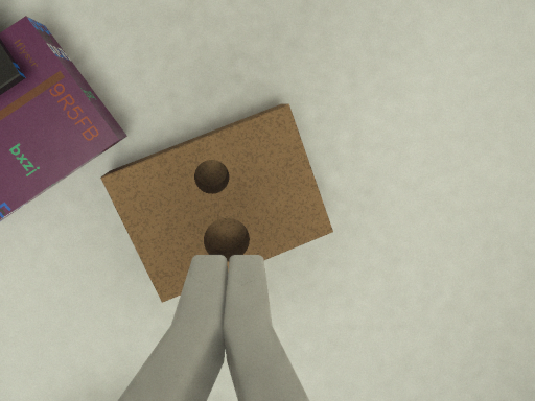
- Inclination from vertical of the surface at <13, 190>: 90 degrees
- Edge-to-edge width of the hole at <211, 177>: 0.015 m
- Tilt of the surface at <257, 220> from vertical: 90 degrees
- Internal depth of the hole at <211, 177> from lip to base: 0.018 m
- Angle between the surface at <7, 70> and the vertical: 70 degrees
